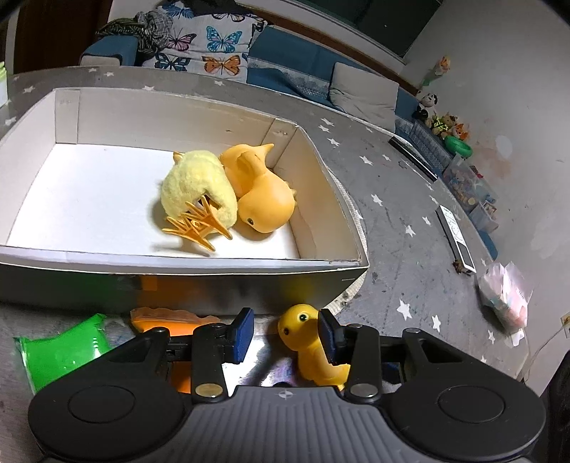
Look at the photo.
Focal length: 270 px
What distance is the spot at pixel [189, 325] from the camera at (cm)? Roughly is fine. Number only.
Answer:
15
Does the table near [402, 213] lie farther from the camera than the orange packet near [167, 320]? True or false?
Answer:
True
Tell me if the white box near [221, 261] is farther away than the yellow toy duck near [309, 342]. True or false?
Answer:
False
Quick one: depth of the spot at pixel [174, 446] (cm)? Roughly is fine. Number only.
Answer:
4
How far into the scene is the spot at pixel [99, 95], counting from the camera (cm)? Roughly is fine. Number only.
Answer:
17
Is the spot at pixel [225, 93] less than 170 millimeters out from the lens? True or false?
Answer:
False
